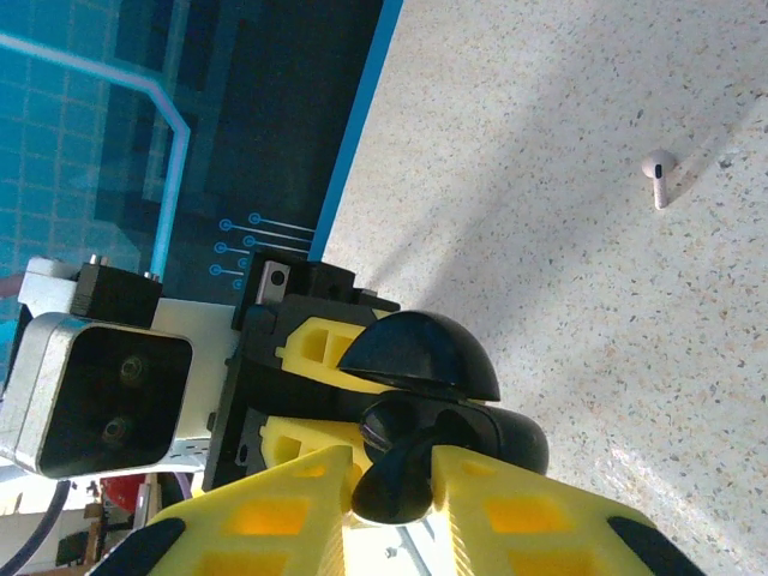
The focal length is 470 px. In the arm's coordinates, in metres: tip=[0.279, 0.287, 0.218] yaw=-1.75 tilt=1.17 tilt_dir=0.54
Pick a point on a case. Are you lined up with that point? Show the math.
Case: pixel (504, 438)
Where the gripper would land if lowered vertically: (392, 467)
Gap right in the picture: about 0.006 m
Gap up in the picture: about 0.006 m
Picture right, in the arm's axes = (cos(yaw), sin(yaw)) = (cos(-1.75), sin(-1.75)) = (-0.178, -0.984)
Picture up, in the arm's axes = (-sin(yaw), cos(yaw)) = (0.984, -0.178)
Move = gap right * picture right + gap up * picture up = 0.006 * (-0.178, -0.984) + 0.006 * (0.984, -0.178) = (0.005, -0.007) m
Goal = tip + move = (0.279, 0.287) + (0.005, -0.007) = (0.284, 0.280) m
Length of the move = sqrt(0.005^2 + (-0.007)^2) = 0.009 m
Lined up (within 0.02 m)? 0.009 < 0.02, so yes
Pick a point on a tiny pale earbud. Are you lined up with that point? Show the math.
Tiny pale earbud: pixel (658, 169)
Where the gripper would land if lowered vertically: (392, 467)
Gap right in the picture: about -0.027 m (measured parallel to the ground, though from here the point appears right of the landing spot)
Gap up in the picture: about 0.147 m
Picture right, in the arm's axes = (cos(yaw), sin(yaw)) = (cos(-1.75), sin(-1.75)) = (-0.178, -0.984)
Picture up, in the arm's axes = (-sin(yaw), cos(yaw)) = (0.984, -0.178)
Move = gap right * picture right + gap up * picture up = -0.027 * (-0.178, -0.984) + 0.147 * (0.984, -0.178) = (0.149, 0.000) m
Goal = tip + move = (0.279, 0.287) + (0.149, 0.000) = (0.428, 0.287) m
Length of the move = sqrt(0.149^2 + 0.000^2) = 0.149 m
Lined up (within 0.02 m)? 0.149 >= 0.02, so no
